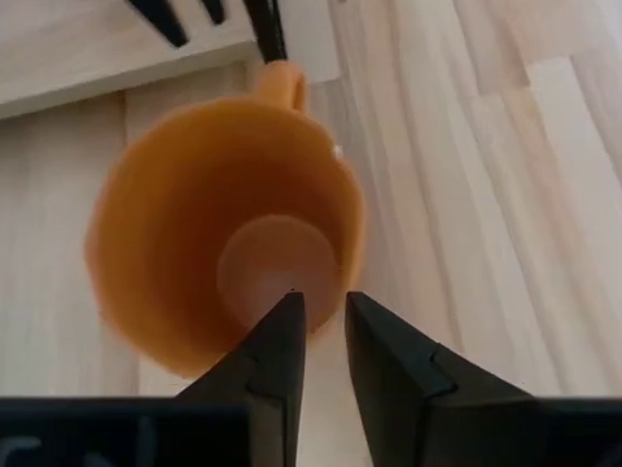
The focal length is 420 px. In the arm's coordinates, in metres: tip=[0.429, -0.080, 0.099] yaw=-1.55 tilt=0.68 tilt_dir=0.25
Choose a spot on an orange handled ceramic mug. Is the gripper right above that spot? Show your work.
Orange handled ceramic mug: pixel (226, 227)
Going straight down, the gripper lands at: (349, 334)
Error right in the image ≈ -0.059 m
Error up in the image ≈ 0.052 m
Image right, in the arm's axes = (cos(yaw), sin(yaw)) = (cos(-1.55), sin(-1.55)) = (0.021, -1.000)
Image up, in the arm's axes = (-sin(yaw), cos(yaw)) = (1.000, 0.021)
Move = error right × image right + error up × image up = -0.059 × (0.021, -1.000) + 0.052 × (1.000, 0.021) = (0.051, 0.060) m
New position = tip + move = (0.429, -0.080) + (0.051, 0.060) = (0.480, -0.020) m
Distance to move = √(0.051² + 0.060²) = 0.079 m
Lined up (within 0.02 m)? 0.079 ≥ 0.02, so no
